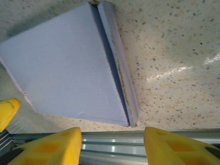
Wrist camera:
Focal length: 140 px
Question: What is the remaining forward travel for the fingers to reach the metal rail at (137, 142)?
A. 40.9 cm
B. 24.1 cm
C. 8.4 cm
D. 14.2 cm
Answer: C

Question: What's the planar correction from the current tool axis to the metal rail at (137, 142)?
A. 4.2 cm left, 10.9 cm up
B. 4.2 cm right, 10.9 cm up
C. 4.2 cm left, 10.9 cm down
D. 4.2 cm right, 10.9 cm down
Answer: D

